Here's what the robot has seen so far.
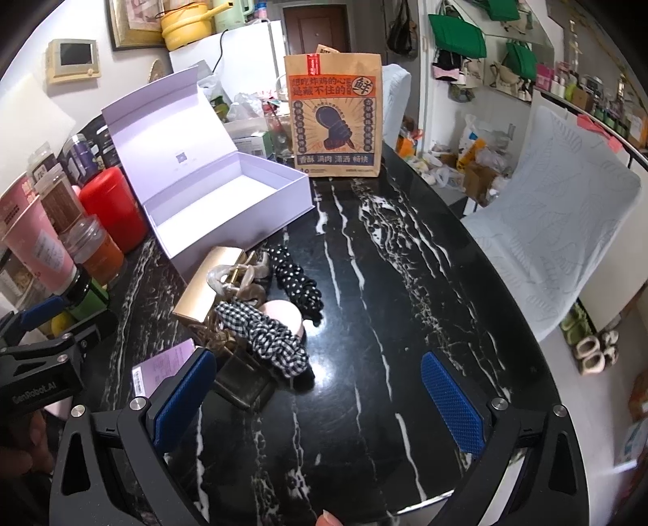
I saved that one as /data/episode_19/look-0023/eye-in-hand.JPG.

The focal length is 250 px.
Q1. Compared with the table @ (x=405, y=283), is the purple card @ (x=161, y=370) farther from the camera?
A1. nope

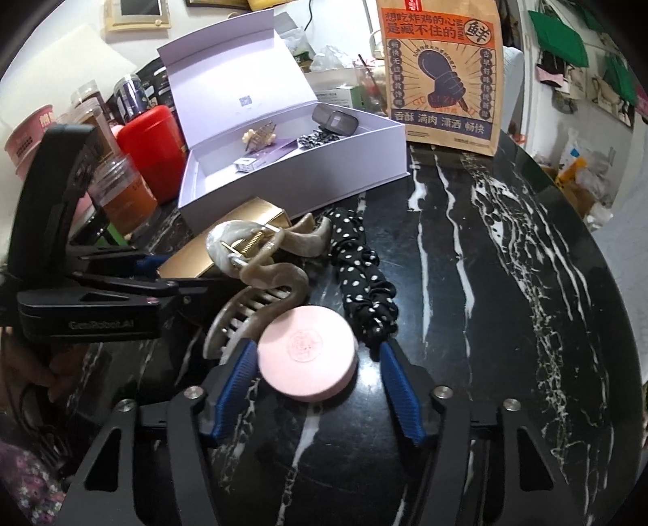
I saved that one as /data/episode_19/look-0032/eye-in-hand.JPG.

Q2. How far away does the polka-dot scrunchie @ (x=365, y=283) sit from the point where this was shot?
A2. 5.3 inches

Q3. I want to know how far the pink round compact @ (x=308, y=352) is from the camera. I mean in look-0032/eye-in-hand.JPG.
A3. 4.6 inches

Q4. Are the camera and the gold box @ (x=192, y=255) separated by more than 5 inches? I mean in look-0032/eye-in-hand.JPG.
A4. yep

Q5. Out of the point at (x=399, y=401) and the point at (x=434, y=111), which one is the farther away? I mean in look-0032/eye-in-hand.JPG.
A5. the point at (x=434, y=111)

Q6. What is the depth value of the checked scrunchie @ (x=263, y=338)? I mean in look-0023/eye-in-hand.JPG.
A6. 7.3 inches

